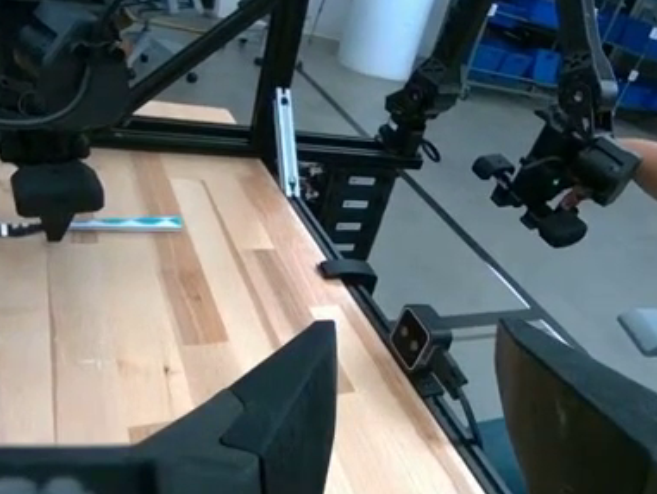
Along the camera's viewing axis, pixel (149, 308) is 49.5cm out.
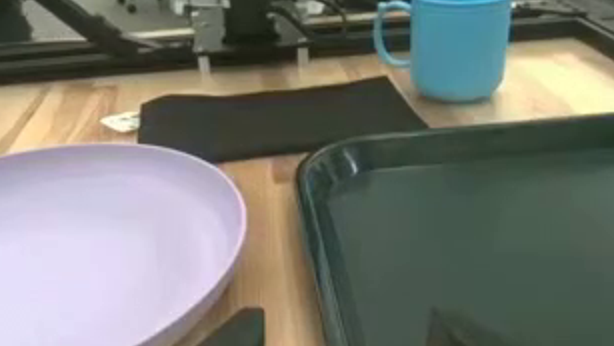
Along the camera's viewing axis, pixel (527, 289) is 34.3cm out.
